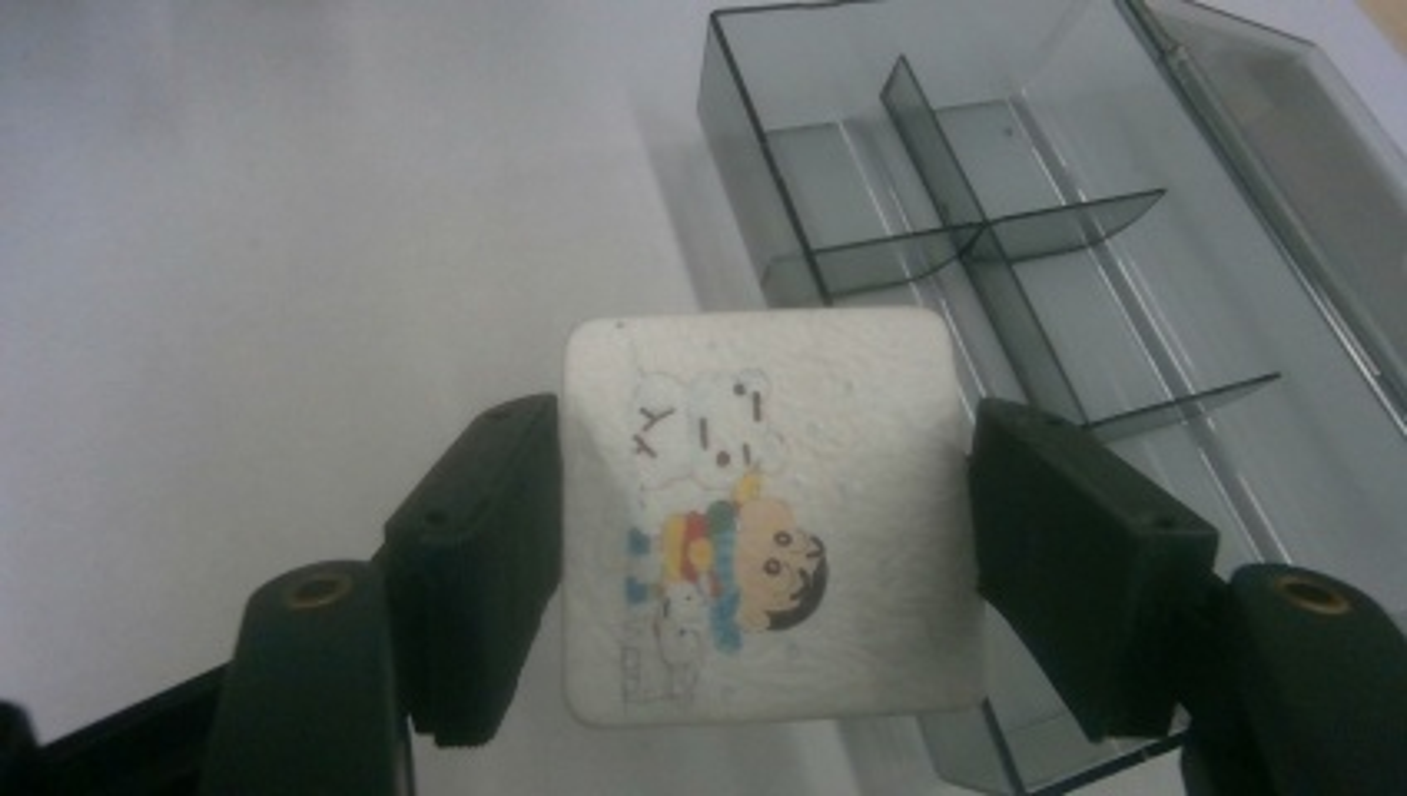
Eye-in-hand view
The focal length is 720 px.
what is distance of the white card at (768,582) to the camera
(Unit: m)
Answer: 0.088m
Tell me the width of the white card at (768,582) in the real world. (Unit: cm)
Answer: 5.1cm
